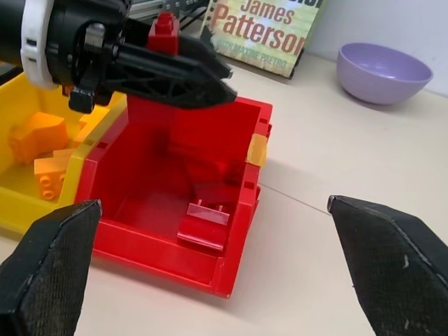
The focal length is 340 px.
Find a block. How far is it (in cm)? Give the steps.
Position in the image: (165, 32)
Opposite edges: (150, 29), (178, 35)
Size in pixels = sqrt((178 - 150)^2 + (35 - 29)^2) = 29 px
Physical size: about 1.6 cm
Depth = focal length * physical size / size in pixels = 340 * 1.6 / 29 = 18.8 cm
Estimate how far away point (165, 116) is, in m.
0.219
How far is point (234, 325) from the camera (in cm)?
23.5
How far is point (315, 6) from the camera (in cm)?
47.7
